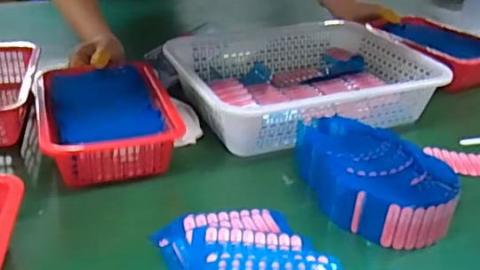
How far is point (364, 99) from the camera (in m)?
0.739
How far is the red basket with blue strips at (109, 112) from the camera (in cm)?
64.3
